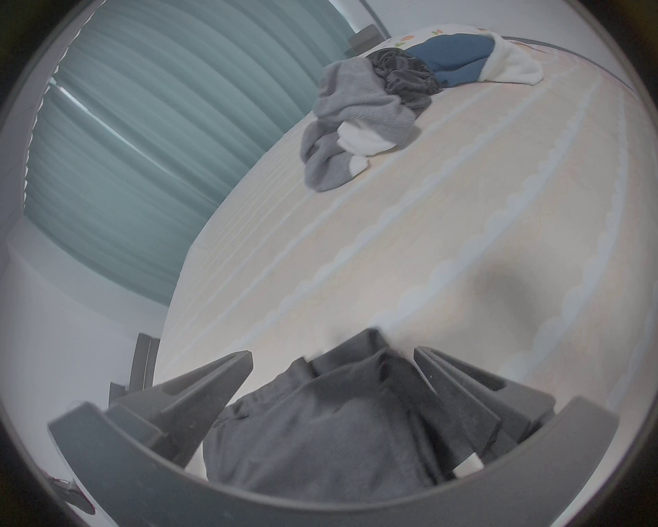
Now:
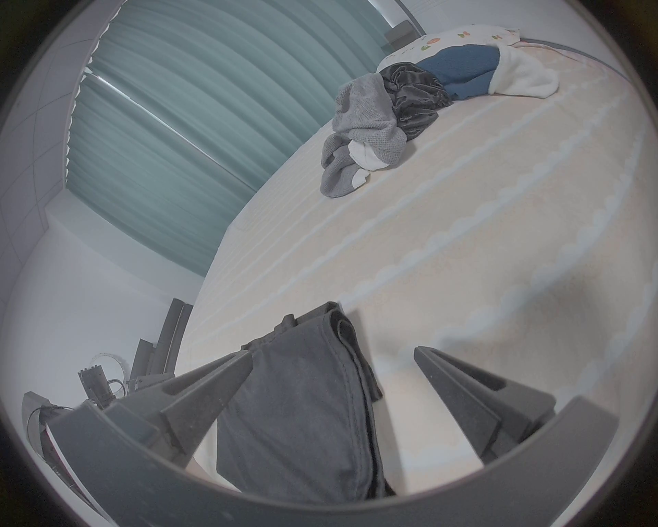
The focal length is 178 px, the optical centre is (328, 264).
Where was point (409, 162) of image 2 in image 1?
[418, 142]
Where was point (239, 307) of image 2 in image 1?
[213, 343]
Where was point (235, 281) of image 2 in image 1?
[204, 309]
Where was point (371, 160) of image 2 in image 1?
[371, 142]
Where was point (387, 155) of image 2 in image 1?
[395, 132]
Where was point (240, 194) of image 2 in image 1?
[202, 212]
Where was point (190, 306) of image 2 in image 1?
[157, 339]
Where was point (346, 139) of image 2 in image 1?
[333, 125]
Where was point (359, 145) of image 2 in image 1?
[353, 127]
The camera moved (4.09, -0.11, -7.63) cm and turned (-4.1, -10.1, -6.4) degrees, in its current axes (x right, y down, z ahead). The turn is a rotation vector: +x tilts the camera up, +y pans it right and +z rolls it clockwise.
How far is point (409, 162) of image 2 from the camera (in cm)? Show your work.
Match in image 1: (418, 142)
Lens distortion: too large to triangulate
Depth by eye ≈ 22.3 cm
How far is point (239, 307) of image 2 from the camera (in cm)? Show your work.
Match in image 1: (213, 343)
Lens distortion: too large to triangulate
Depth by eye ≈ 37.8 cm
